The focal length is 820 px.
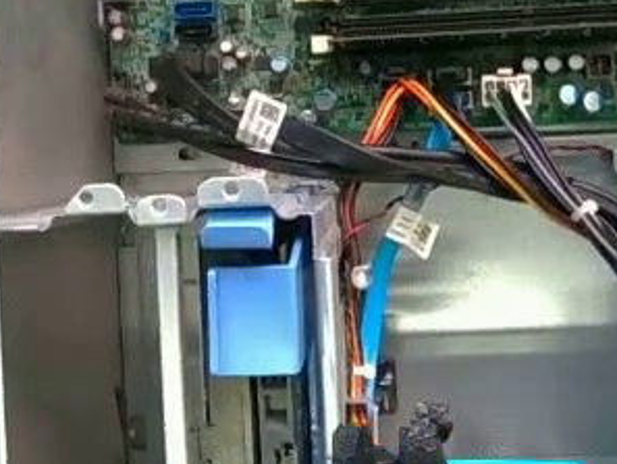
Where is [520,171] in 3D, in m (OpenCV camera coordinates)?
(0.074, -0.021, 0.285)

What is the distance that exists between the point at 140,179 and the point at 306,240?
16.3 centimetres

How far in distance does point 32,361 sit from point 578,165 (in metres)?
0.223

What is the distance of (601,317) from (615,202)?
0.279 ft

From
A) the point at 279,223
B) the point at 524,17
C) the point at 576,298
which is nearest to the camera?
the point at 279,223

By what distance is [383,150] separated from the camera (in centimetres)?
27.8

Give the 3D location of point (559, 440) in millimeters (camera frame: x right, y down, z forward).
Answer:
(107, 88, 358)

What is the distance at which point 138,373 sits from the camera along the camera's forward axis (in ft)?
1.203

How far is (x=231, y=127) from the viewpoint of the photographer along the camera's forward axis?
275 millimetres

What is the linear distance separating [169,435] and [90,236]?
139mm

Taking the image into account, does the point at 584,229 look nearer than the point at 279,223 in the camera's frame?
No

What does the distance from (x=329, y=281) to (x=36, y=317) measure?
0.377ft

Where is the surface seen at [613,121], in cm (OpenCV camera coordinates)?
(12.4, -4.5, 32.6)

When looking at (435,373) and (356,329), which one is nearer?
(356,329)

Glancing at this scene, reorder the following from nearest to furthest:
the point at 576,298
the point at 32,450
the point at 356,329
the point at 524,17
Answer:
the point at 32,450, the point at 356,329, the point at 524,17, the point at 576,298

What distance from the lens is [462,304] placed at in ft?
1.165

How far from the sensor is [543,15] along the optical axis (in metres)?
0.315

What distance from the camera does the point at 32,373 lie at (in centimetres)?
27.0

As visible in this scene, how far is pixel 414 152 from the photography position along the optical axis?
0.283 m

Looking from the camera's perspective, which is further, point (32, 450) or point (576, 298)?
point (576, 298)

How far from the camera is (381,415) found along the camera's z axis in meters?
0.363

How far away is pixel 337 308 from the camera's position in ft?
0.724

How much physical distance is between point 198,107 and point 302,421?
118mm
